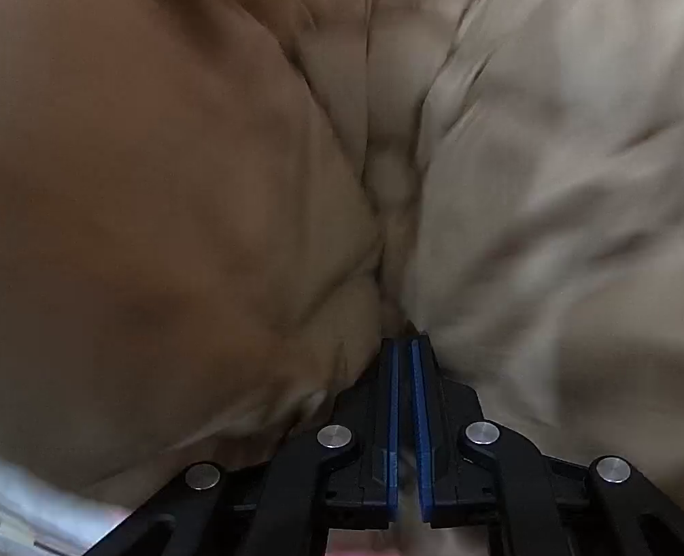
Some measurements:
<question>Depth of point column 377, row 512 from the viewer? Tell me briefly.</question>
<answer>Point column 377, row 512 appears at a camera distance of 6.7 centimetres.</answer>
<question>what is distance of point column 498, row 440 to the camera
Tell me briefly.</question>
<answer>The z-distance from the camera to point column 498, row 440 is 7.3 centimetres.</answer>
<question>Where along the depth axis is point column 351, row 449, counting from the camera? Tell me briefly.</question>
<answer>Measured from the camera, point column 351, row 449 is 7.6 centimetres away.</answer>
